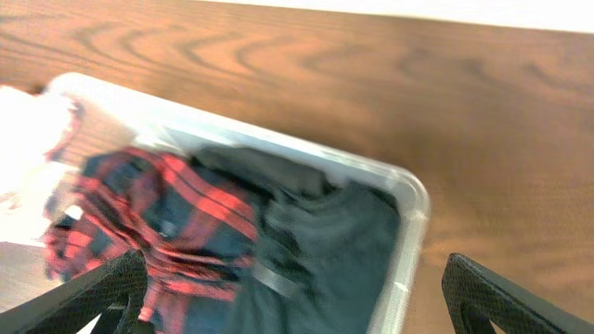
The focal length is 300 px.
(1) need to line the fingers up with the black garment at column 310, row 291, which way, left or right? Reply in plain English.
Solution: I'd say right.
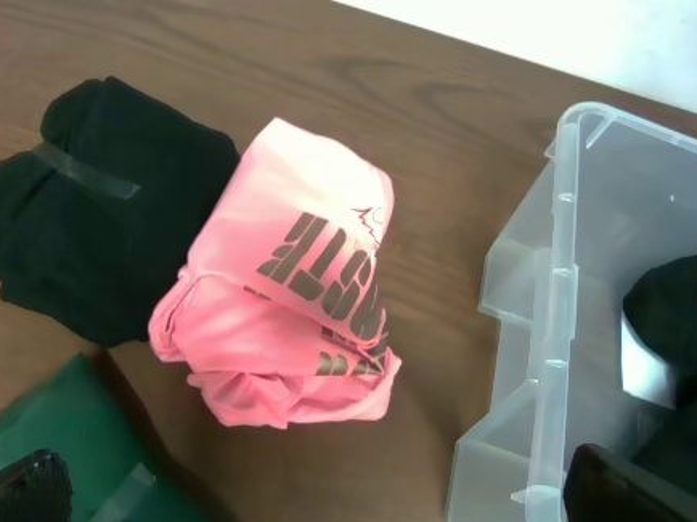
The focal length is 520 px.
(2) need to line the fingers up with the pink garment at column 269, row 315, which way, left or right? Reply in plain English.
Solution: I'd say left.
